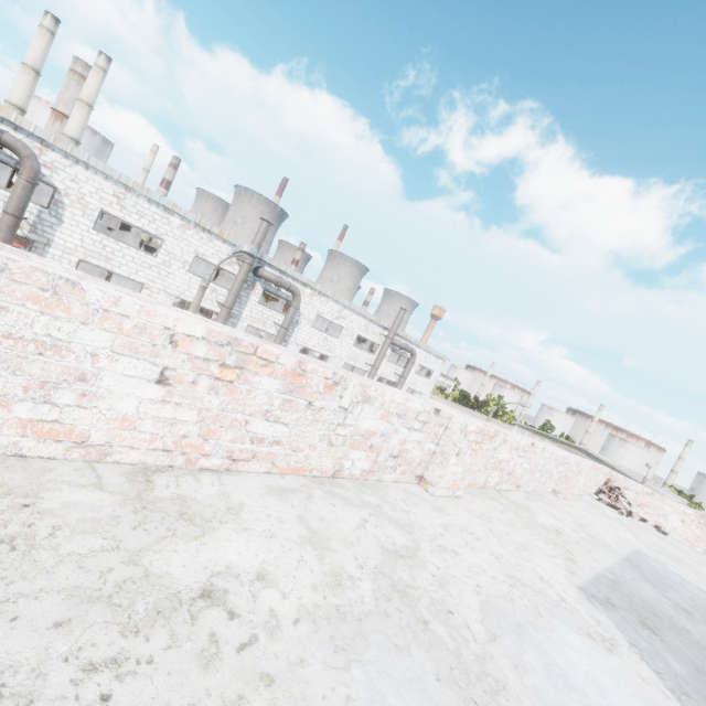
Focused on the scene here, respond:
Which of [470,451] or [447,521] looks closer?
[447,521]

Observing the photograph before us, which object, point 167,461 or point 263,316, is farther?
point 263,316

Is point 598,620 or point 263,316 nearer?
point 598,620

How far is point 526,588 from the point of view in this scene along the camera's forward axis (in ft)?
8.20

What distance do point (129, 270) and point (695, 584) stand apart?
22044 millimetres

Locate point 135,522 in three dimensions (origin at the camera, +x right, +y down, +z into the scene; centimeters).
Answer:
(-90, 70, 146)

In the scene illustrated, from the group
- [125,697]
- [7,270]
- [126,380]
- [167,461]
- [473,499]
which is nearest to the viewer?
[125,697]

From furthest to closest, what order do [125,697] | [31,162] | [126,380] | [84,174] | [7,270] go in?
[84,174] → [31,162] → [126,380] → [7,270] → [125,697]

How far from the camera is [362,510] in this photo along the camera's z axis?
2490mm

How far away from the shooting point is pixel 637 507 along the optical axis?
9.09 meters

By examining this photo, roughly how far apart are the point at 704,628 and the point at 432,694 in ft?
13.0

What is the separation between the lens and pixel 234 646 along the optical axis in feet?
3.80

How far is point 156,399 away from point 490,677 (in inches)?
78.4

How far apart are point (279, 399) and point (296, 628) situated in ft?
3.89

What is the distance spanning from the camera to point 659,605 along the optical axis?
3.44 meters

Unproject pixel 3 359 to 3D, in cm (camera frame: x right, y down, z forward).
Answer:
(-136, 2, 138)

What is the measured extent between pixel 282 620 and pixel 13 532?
0.98m

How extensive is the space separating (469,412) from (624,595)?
66.7 m

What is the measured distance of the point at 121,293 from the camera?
5.27ft

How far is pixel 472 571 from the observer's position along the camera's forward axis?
7.77 feet

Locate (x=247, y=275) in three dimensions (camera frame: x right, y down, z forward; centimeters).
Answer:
(-610, -451, 2045)

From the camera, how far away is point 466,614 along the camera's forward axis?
1.89 metres

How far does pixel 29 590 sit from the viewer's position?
3.41 feet
